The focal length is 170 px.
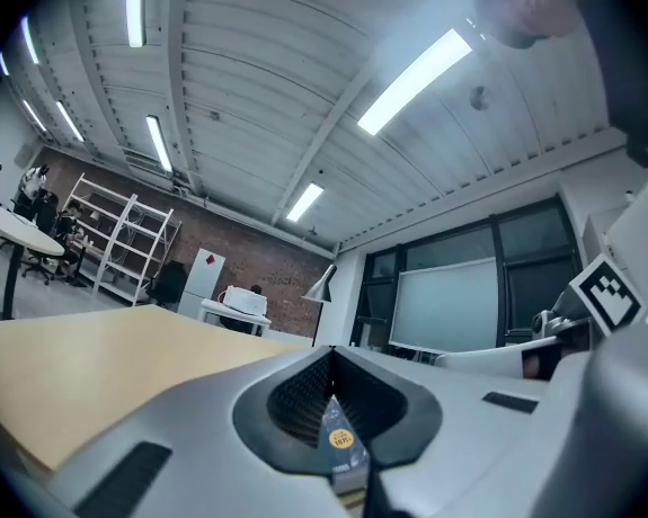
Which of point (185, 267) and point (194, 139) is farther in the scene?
point (185, 267)

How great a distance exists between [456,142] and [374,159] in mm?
973

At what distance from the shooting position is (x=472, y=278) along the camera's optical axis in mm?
1733

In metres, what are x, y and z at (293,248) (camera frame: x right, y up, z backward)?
(-0.781, 0.276, -4.322)

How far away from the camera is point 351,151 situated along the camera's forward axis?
1890 mm

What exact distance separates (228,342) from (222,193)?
381.1 cm

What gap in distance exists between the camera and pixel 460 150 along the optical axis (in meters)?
1.380

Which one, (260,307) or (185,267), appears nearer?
(260,307)

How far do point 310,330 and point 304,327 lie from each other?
17.8 cm

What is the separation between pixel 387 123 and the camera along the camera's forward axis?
116.1cm

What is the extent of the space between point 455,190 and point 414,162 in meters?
0.767

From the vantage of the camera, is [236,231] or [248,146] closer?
[248,146]

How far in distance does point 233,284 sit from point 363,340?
3.029 m

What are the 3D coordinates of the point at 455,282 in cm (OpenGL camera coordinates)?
(177.8, -30.6, -193.5)

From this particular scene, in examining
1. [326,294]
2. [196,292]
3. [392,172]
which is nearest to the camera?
[326,294]

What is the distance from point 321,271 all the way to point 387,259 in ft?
6.001

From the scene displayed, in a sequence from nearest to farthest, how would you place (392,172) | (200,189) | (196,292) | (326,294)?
(326,294) → (392,172) → (196,292) → (200,189)

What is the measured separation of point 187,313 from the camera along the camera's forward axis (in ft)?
8.242

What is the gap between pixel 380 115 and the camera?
110.9 cm

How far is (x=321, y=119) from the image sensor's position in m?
1.578

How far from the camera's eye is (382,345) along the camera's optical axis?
2.608 meters

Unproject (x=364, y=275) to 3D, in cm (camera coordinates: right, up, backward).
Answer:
(90.5, -36.5, -372.3)

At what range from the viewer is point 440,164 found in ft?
5.439
